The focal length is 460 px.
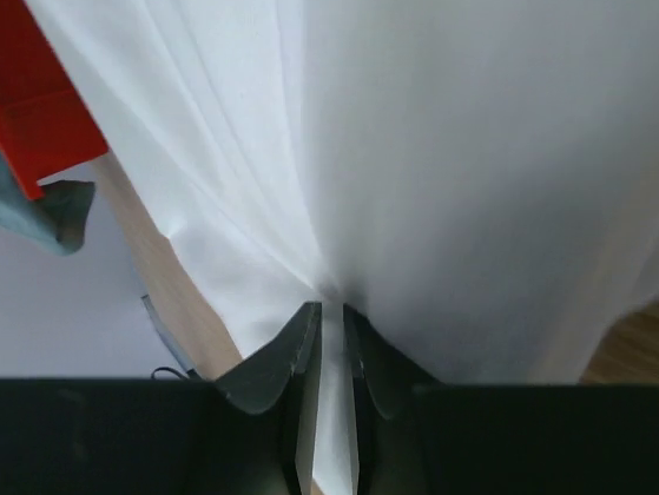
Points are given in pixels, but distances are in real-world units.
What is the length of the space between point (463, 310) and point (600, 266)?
0.105ft

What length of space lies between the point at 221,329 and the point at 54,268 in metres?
0.46

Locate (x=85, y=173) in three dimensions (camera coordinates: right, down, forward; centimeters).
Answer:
(-30.6, -9.2, 58.4)

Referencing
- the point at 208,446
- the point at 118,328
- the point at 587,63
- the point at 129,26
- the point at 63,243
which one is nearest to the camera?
the point at 208,446

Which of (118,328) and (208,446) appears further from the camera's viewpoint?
(118,328)

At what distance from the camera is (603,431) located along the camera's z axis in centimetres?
3.1

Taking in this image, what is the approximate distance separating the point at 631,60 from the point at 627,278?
41 millimetres

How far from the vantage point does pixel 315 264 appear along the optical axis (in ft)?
0.45

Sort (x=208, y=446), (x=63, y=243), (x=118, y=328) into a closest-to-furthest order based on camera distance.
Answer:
(x=208, y=446) → (x=63, y=243) → (x=118, y=328)

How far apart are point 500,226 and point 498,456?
0.07m

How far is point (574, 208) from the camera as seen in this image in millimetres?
85

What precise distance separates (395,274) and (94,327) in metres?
0.79

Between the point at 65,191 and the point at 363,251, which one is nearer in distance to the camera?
the point at 363,251

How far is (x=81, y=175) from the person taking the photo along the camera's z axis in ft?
1.89

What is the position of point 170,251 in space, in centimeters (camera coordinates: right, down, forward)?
(-14.0, 0.4, 40.9)

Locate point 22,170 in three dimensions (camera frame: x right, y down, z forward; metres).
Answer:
(-0.238, -0.060, 0.362)

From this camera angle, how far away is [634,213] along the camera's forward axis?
0.08 meters

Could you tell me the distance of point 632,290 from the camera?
0.09 metres

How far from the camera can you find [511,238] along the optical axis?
9.5 centimetres

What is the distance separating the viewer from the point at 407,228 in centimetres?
11.0

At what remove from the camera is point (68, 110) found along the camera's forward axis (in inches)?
14.98

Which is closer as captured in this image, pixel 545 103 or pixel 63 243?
pixel 545 103

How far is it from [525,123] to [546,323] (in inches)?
1.74
